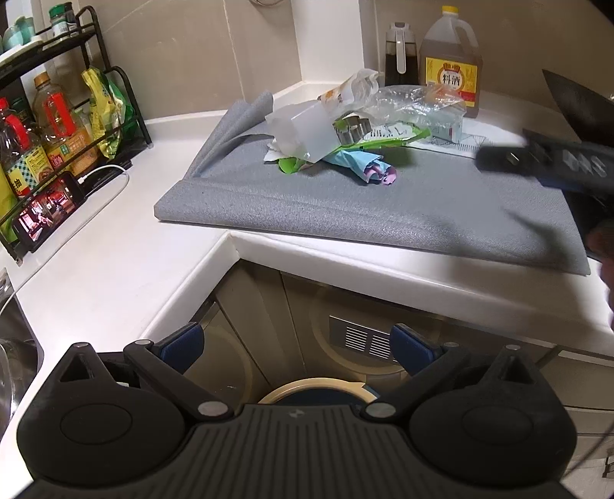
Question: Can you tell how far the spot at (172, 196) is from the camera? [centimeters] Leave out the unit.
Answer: 33.7

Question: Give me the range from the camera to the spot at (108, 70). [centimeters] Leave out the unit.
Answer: 43.2

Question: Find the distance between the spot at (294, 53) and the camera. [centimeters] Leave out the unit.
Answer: 55.2

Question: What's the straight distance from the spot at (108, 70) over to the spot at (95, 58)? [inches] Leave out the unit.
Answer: 4.6

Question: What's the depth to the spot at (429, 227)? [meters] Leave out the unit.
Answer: 0.258

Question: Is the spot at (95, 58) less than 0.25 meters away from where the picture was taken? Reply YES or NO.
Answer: NO

